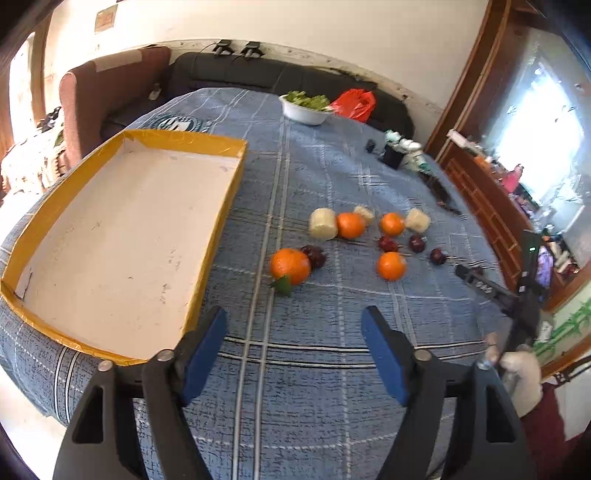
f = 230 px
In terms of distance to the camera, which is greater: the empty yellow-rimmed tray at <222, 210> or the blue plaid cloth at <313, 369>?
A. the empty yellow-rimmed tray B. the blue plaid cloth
A. the empty yellow-rimmed tray

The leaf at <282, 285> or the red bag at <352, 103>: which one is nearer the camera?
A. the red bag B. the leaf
B. the leaf

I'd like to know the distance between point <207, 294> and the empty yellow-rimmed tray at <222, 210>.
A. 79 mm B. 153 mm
A. 79 mm

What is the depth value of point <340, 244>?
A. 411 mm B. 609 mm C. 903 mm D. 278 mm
D. 278 mm

